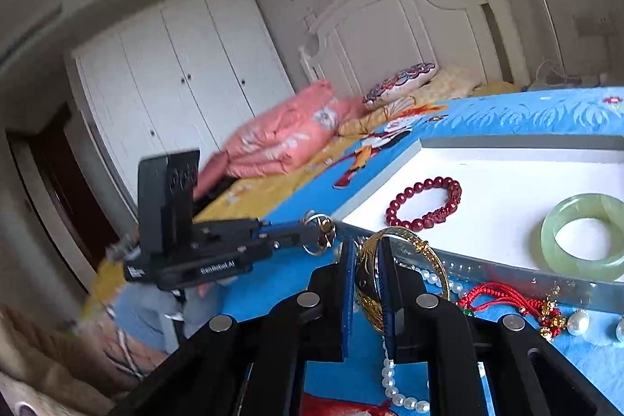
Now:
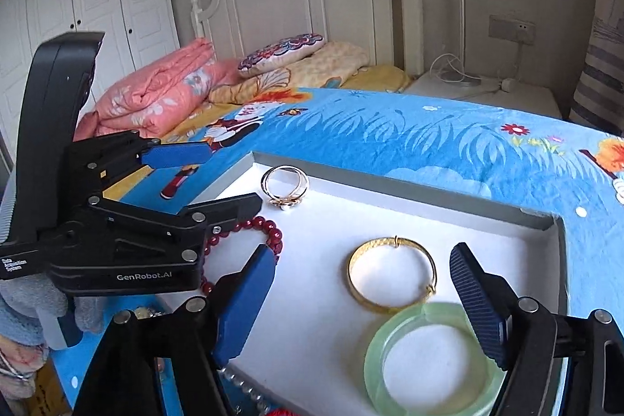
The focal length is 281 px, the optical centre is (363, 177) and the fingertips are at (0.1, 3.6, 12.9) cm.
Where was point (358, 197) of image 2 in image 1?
[509, 156]
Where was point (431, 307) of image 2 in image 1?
[577, 197]
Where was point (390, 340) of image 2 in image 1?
[556, 219]
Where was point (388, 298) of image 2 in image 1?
[546, 208]
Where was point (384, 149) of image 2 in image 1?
[519, 128]
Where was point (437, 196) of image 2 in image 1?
[564, 140]
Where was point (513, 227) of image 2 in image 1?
[621, 154]
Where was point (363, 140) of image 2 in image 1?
[501, 126]
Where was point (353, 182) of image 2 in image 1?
[504, 144]
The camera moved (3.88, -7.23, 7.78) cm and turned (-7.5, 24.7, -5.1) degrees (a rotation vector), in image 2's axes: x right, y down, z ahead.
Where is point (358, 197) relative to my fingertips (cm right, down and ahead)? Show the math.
Same point in image 1: (509, 156)
Lens distortion: large, but it mostly cancels out here
Corrected for the turn = (509, 156) rotated by (7.5, -24.7, 5.1) degrees = (380, 129)
Shift in y = 129 − 197 = -68 px
Pixels from centre = 129 − 177 = -48 px
Depth = (focal length × move down − pixels from centre × move ahead) ÷ shift = (281 × (-7.23) − (-48) × 7.78) ÷ (-68) = (-2031.63 − (-373.44)) ÷ (-68) = -1658.19 ÷ (-68) = 24.4 cm
Right of the camera = (x − centre x) × depth ÷ focal length = (358 − 363) × 24.4 ÷ 281 = -0.4 cm
Down from the camera = (y − centre y) × depth ÷ focal length = (197 − 177) × 24.4 ÷ 281 = 1.7 cm
From the fingertips = (right, down, depth) − fingertips = (-0.4, 1.7, 24.4) − (0.1, 3.6, 12.9) = (-0.5, -1.9, 11.5) cm
Is that point where the fingertips would close? no
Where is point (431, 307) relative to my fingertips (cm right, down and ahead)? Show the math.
Same point in image 1: (577, 197)
Lens distortion: large, but it mostly cancels out here
Corrected for the turn = (577, 197) rotated by (7.5, -24.7, 5.1) degrees = (425, 170)
Shift in y = 170 − 307 = -137 px
Pixels from centre = 170 − 177 = -7 px
Depth = (focal length × move down − pixels from centre × move ahead) ÷ shift = (281 × (-7.23) − (-7) × 7.78) ÷ (-137) = (-2031.63 − (-54.46)) ÷ (-137) = -1977.17 ÷ (-137) = 14.4 cm
Right of the camera ≈ 3.9 cm
Down from the camera ≈ 7.3 cm
From the fingertips = (right, down, depth) − fingertips = (3.9, 7.3, 14.4) − (0.1, 3.6, 12.9) = (3.8, 3.7, 1.5) cm
Is that point where the fingertips would close? no
